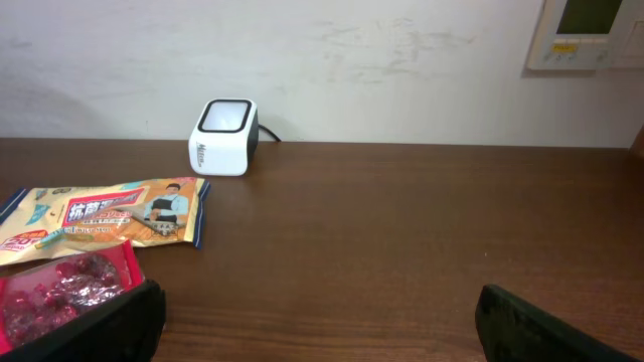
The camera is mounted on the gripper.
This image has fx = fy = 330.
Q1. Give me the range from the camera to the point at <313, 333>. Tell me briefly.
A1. Relative to the camera, the point at <313, 333> sits at a depth of 27.4 centimeters.

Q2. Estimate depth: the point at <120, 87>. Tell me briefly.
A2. Seen from the camera, the point at <120, 87> lies at a depth of 59.5 centimeters.

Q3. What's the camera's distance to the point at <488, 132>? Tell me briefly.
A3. The point at <488, 132> has a depth from the camera of 61.5 centimeters.

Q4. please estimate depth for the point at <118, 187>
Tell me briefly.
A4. Looking through the camera, the point at <118, 187> is about 40.2 centimeters away.

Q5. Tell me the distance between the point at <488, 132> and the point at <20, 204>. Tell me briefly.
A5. The estimated distance from the point at <20, 204> to the point at <488, 132> is 72.6 centimeters.

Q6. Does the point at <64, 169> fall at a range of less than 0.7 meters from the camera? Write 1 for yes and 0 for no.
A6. 1

